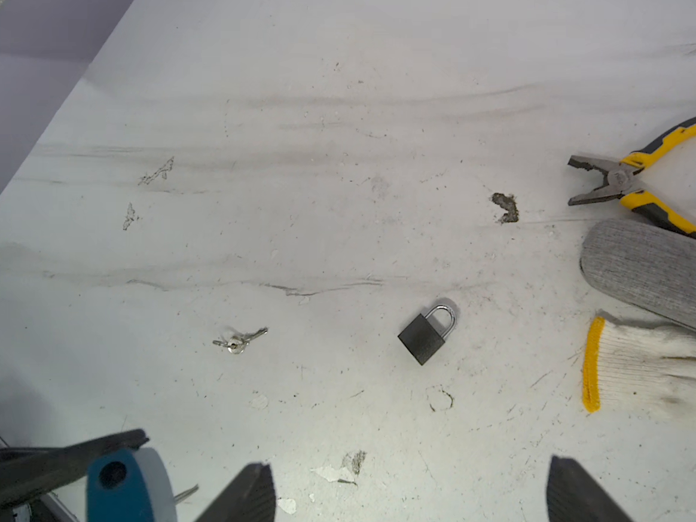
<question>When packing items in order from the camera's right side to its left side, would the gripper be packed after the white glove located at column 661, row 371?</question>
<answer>yes</answer>
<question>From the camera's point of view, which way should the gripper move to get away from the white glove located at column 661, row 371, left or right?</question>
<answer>left</answer>
